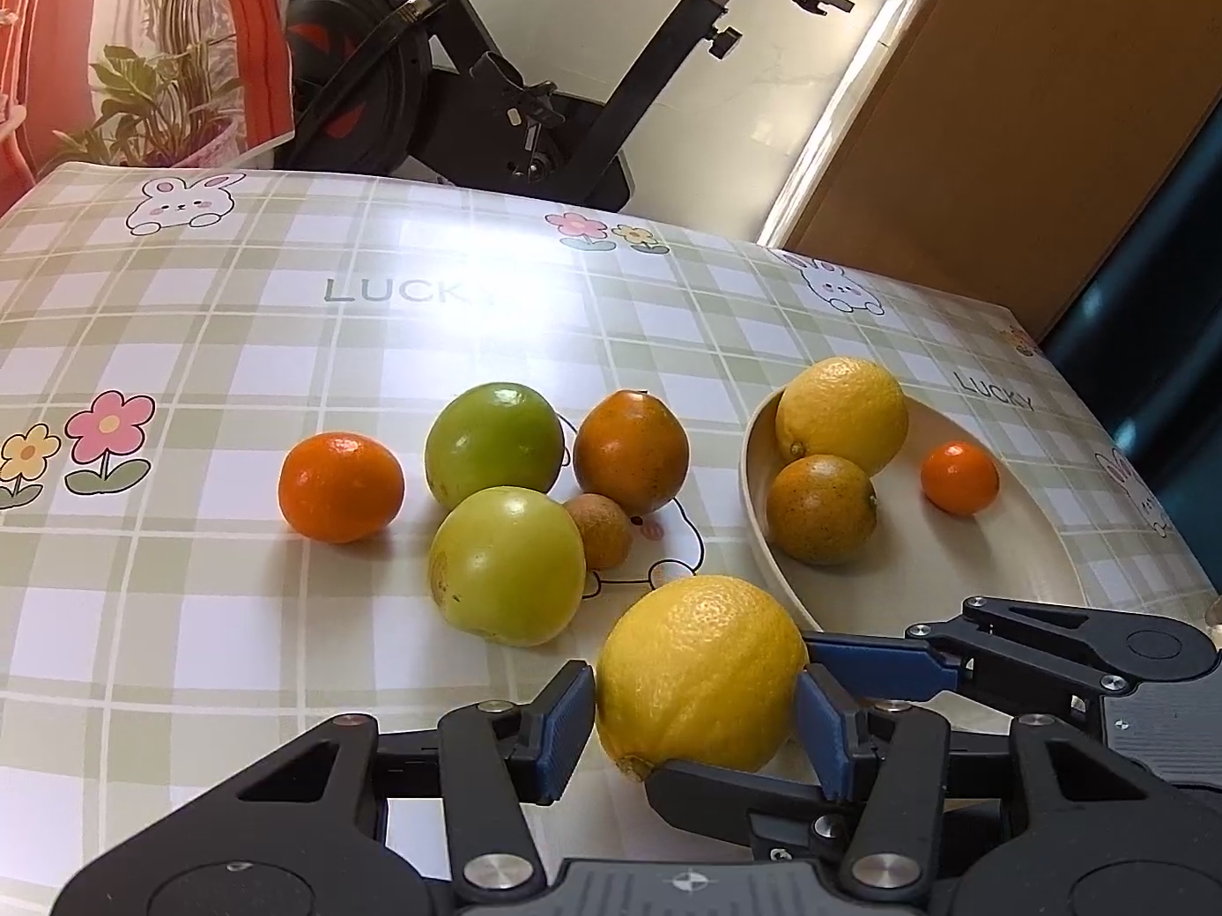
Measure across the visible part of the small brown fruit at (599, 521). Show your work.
Actual size ≈ 2.6 cm
Edges: (589, 493), (616, 566)
Size in the image = √((616 − 589)² + (566 − 493)²) = 78 px
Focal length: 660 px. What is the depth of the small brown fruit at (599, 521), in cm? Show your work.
Depth = focal length × actual size ÷ size in the image = 660 × 2.6 ÷ 78 = 22.0 cm
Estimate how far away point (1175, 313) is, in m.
0.528
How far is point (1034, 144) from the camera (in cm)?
51.7
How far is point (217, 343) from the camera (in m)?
0.219
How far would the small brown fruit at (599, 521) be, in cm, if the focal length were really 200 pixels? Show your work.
Depth = focal length × actual size ÷ size in the image = 200 × 2.6 ÷ 78 = 6.7 cm
